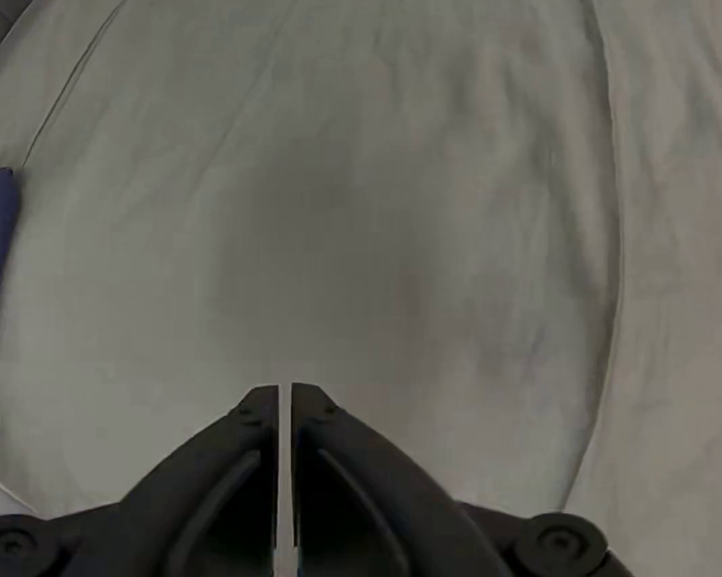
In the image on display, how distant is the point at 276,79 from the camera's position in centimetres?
21.5

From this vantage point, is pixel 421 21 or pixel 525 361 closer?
pixel 525 361

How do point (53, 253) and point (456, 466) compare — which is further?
point (53, 253)

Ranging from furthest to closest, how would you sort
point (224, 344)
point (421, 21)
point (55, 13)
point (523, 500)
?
point (55, 13)
point (421, 21)
point (224, 344)
point (523, 500)

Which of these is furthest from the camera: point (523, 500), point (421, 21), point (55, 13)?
point (55, 13)

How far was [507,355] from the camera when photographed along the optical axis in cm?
15.2

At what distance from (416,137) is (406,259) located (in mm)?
65

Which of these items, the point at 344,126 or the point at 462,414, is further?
the point at 344,126

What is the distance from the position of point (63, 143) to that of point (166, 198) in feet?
0.553

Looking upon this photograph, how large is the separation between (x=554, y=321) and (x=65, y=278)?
0.946ft

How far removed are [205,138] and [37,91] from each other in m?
0.336

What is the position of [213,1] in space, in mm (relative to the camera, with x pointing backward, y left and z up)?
(-261, 123, 259)

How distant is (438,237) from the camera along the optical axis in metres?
0.170

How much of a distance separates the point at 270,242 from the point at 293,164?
1.78 inches

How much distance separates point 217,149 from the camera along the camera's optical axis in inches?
8.24

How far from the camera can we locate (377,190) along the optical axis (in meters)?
0.181

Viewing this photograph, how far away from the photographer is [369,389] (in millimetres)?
159

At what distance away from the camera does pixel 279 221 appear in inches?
7.38

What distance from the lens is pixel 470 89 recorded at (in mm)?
185

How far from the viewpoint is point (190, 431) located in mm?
169

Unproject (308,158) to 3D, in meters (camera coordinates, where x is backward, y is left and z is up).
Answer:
(-0.194, 0.026, 0.069)

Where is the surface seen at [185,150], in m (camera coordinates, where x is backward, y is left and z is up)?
(-0.215, 0.110, 0.087)

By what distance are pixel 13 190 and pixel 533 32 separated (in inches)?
17.46
